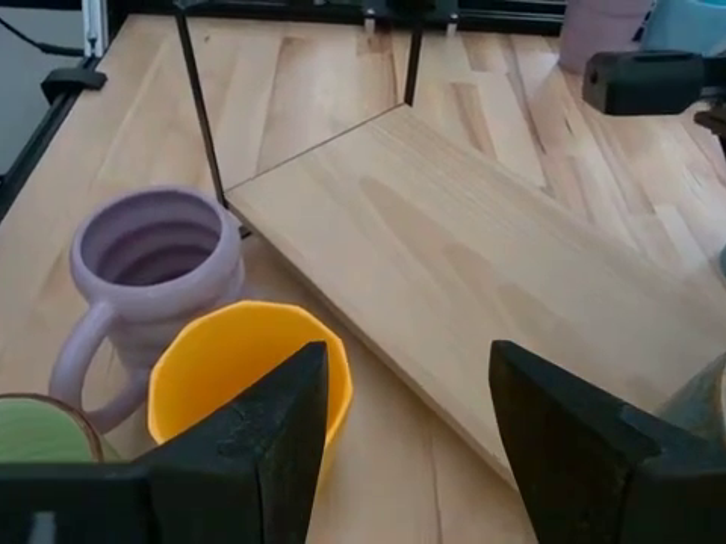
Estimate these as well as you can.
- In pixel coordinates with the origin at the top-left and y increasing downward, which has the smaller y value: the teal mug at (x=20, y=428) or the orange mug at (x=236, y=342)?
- the orange mug
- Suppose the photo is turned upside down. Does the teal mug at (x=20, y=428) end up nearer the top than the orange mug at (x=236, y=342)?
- yes
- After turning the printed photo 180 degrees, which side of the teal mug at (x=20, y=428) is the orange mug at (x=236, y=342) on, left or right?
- left
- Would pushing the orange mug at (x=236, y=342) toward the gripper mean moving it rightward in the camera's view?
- yes
